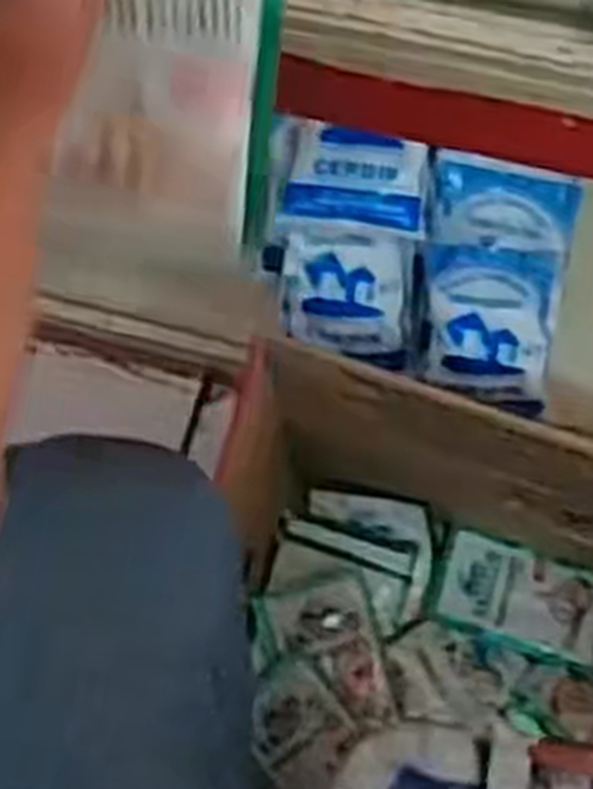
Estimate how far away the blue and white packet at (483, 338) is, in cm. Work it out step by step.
Endpoints: (491, 245), (492, 404)
Real size: about 8.8 cm
Apparent size = sqrt((492 - 491)^2 + (404 - 245)^2) = 159 px
Focal length: about 1360 px
Depth = focal length * real size / apparent size = 1360 * 8.8 / 159 = 75.3 cm
